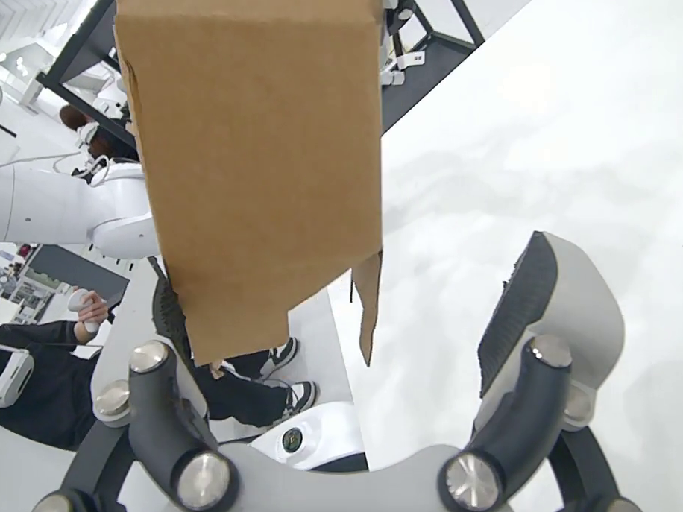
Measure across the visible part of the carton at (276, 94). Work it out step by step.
Real size ≈ 7.3 cm
Edges: (128, 95), (380, 94)
Size in the image = √((380 − 128)² + (95 − 94)²) = 252 px
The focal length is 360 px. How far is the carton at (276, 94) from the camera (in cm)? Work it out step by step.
Distance from the camera = focal length × real size ÷ size in the image = 360 × 7.3 ÷ 252 = 10.4 cm
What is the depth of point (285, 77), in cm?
10.6
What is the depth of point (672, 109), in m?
0.30
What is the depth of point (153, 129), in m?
0.10
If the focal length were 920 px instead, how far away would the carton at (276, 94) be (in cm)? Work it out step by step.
Distance from the camera = focal length × real size ÷ size in the image = 920 × 7.3 ÷ 252 = 26.7 cm
